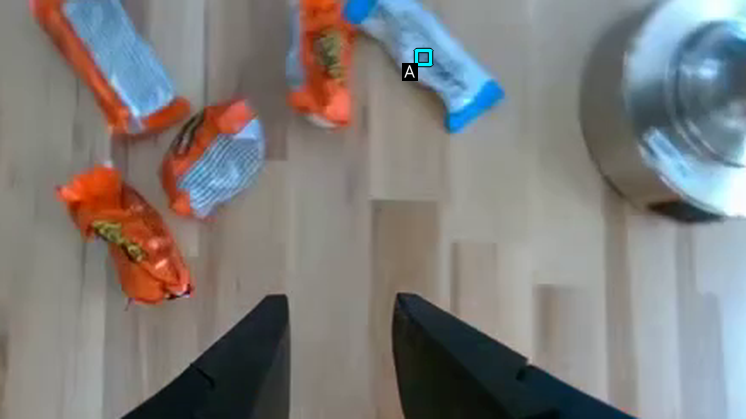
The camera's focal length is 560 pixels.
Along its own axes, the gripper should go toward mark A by 5.4 cm to the right and 3.5 cm up.
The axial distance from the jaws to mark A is 20.2 cm.
